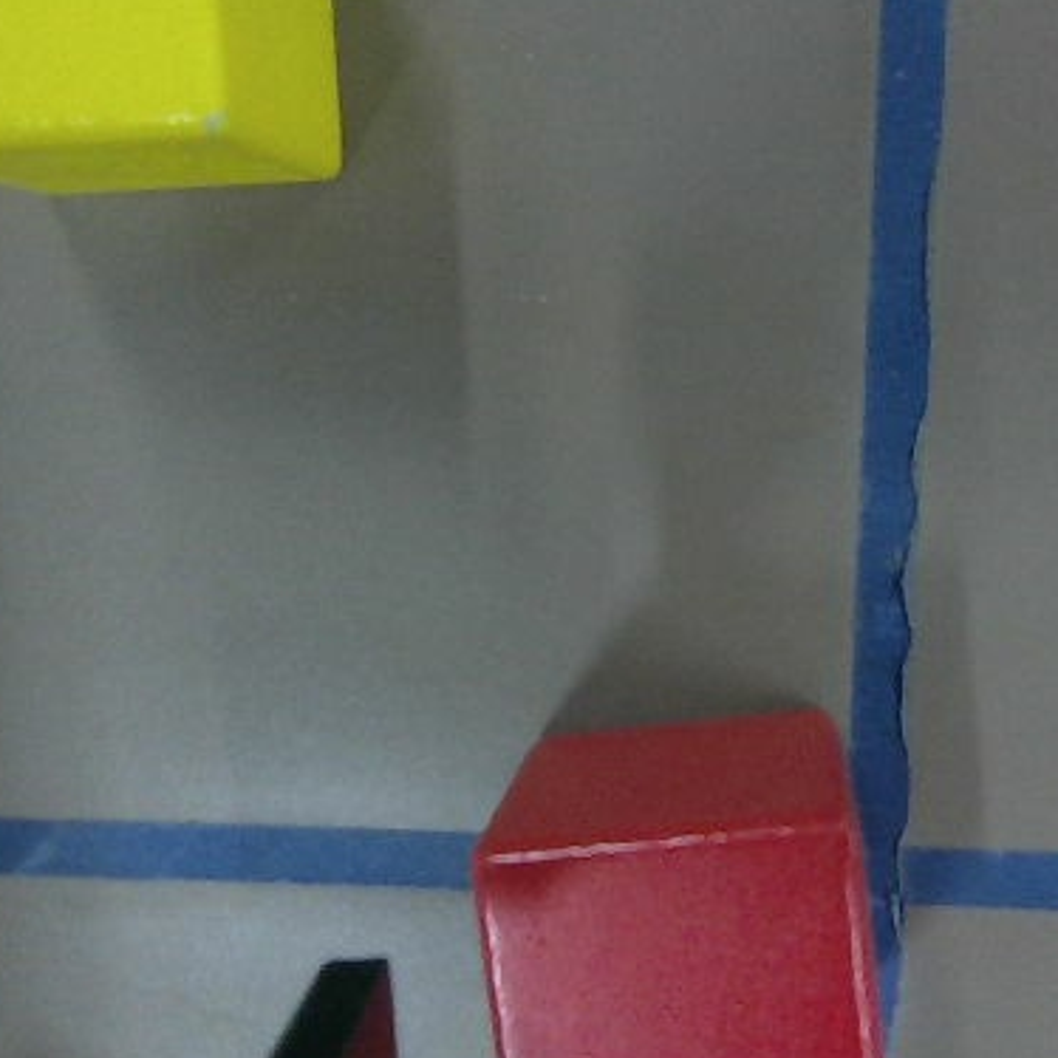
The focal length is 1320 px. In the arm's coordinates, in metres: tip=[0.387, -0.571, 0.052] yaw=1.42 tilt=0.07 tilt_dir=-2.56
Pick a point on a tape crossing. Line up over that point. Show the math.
Tape crossing: at (912, 884)
Spot straight below the gripper: (783, 964)
Offset right in the image ≈ 0.021 m
Offset up in the image ≈ -0.006 m, after correcting for the viewing angle (in raw pixels, the point is above the landing spot)
Image right, in the arm's axes = (cos(yaw), sin(yaw)) = (cos(1.42), sin(1.42)) = (0.150, 0.989)
Image up, in the arm's axes = (-sin(yaw), cos(yaw)) = (-0.989, 0.150)
Move = offset right × image right + offset up × image up = 0.021 × (0.150, 0.989) + (-0.006) × (-0.989, 0.150) = (0.009, 0.020) m
Target = tip + move = (0.387, -0.571) + (0.009, 0.020) = (0.396, -0.551) m
Length of the move = √(0.009² + 0.020²) = 0.022 m
Lined up to begin with (within 0.02 m)? 0.022 ≥ 0.02, so no
